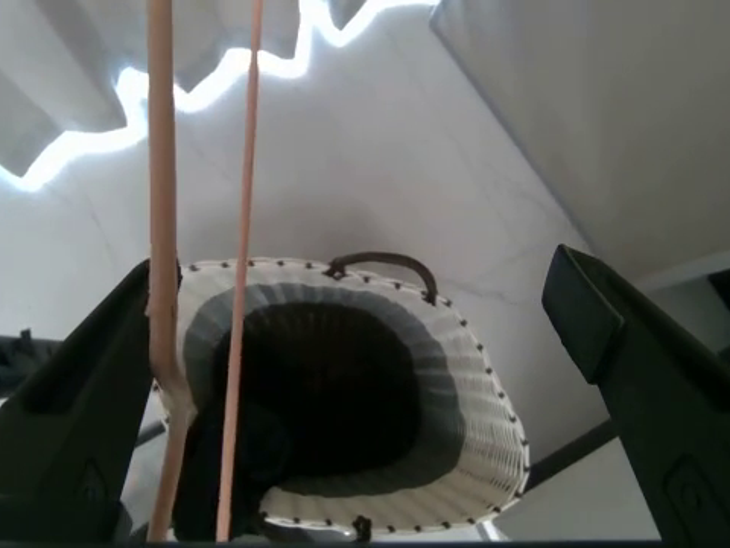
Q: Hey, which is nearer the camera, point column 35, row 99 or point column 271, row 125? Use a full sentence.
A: Point column 35, row 99 and point column 271, row 125 differ in depth, and the closer of them is point column 35, row 99.
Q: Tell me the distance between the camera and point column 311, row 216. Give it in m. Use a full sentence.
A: From the look of it, point column 311, row 216 is 1.097 m from the camera.
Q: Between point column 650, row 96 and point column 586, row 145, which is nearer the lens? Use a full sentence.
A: Between point column 586, row 145 and point column 650, row 96, the lens is nearest to point column 650, row 96.
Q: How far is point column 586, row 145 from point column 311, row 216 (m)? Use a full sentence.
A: The distance separating point column 586, row 145 and point column 311, row 216 is roughly 0.587 m.
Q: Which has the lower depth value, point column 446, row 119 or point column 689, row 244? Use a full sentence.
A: Between point column 446, row 119 and point column 689, row 244, the lens is nearest to point column 689, row 244.
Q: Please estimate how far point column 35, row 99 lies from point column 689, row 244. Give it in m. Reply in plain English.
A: Straight-line distance, point column 35, row 99 to point column 689, row 244: 1.219 m.
